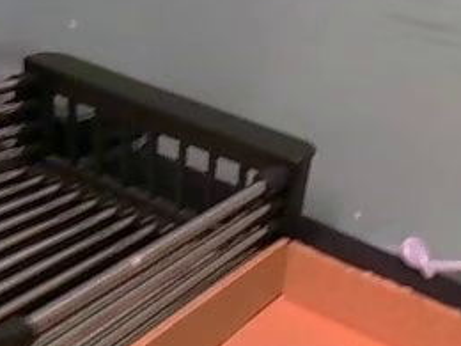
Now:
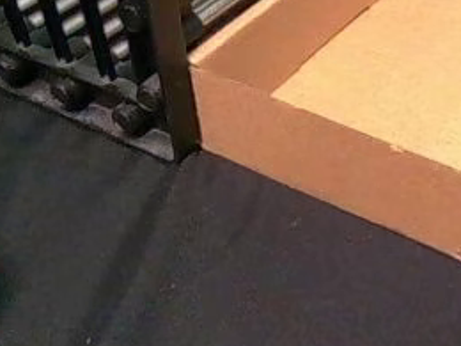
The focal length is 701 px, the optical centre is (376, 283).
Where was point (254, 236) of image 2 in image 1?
out of view
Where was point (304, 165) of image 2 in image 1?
out of view
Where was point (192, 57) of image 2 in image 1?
out of view
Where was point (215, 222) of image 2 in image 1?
out of view
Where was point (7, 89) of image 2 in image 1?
out of view
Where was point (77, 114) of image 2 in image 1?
out of view
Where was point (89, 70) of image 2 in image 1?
out of view
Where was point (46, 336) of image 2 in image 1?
out of view
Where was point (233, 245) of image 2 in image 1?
out of view
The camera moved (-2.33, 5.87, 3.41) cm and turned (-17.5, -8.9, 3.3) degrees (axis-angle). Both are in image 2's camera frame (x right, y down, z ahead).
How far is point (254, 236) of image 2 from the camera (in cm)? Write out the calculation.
Same point in image 1: out of view, so can't triangulate
Depth ≈ 24.7 cm
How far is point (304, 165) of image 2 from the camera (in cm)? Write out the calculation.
Same point in image 1: out of view, so can't triangulate
Depth ≈ 25.2 cm
